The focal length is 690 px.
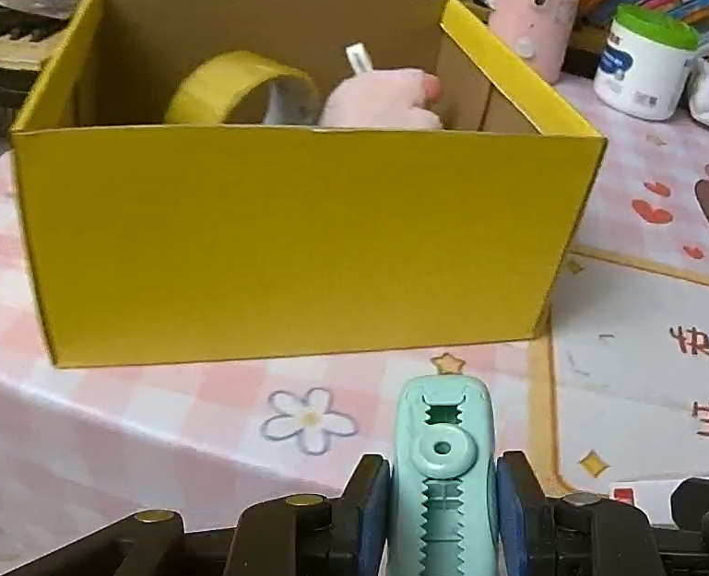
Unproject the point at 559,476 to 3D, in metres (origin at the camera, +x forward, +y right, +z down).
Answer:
(0.287, 0.089, 0.083)

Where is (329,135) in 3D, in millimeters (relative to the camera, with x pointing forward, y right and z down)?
(253, -10, -56)

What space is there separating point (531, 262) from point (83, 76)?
0.261 metres

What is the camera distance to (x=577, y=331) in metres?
0.367

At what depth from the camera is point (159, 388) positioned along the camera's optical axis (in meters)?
0.300

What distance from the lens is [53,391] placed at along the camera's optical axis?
289 mm

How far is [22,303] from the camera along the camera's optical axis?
0.329 m

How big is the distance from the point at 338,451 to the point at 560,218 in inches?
5.66

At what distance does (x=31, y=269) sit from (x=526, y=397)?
23.3 centimetres

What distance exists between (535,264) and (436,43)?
21.1 centimetres

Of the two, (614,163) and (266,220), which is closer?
(266,220)

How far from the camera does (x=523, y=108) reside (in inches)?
13.57

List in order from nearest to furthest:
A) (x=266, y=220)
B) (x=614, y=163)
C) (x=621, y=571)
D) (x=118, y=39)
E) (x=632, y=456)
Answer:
1. (x=621, y=571)
2. (x=266, y=220)
3. (x=632, y=456)
4. (x=118, y=39)
5. (x=614, y=163)

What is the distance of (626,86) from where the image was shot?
637mm

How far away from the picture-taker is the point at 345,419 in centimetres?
29.9

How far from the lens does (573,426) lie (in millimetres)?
312

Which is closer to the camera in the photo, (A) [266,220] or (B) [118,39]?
(A) [266,220]

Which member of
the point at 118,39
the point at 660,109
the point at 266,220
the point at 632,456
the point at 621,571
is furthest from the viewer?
the point at 660,109

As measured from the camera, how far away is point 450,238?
0.298m

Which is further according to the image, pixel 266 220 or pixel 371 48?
pixel 371 48

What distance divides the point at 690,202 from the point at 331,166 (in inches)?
15.16

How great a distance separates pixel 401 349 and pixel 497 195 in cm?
9.4

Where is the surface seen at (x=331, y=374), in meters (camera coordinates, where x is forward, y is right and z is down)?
(0.320, -0.011, 0.040)
